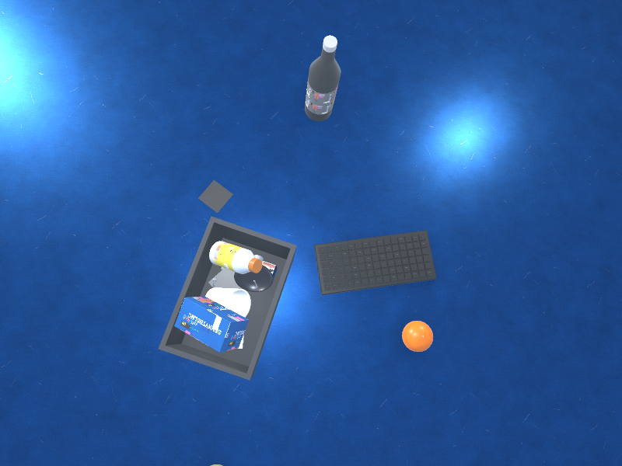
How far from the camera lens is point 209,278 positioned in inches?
45.32

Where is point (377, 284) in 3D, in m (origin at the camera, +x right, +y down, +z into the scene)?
(0.169, 0.131, 1.167)

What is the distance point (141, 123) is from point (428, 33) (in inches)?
33.93

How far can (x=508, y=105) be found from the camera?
4.328ft

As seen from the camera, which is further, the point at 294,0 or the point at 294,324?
the point at 294,0

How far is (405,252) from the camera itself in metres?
1.19

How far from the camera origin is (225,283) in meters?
1.10

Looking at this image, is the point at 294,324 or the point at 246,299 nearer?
the point at 246,299

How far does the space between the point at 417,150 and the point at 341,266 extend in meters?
0.39

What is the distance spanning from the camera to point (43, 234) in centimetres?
114.8

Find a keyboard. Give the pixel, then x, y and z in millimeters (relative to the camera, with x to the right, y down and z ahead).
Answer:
[374,262], at (163, 75, 1179)

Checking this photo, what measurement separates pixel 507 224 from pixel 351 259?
44.1 cm

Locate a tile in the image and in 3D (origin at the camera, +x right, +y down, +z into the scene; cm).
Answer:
[215,196], at (-24.8, -9.4, 119.7)

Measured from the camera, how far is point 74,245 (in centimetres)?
114.8

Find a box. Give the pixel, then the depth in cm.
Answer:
[211,323], 92.0 cm

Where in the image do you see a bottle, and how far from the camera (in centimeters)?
(234, 258), 96.5 centimeters

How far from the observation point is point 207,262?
3.601 ft

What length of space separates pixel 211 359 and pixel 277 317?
0.21 m

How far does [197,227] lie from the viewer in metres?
1.18

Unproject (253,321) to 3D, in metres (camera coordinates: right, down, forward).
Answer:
(-0.143, 0.218, 1.136)

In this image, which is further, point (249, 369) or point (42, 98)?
point (42, 98)
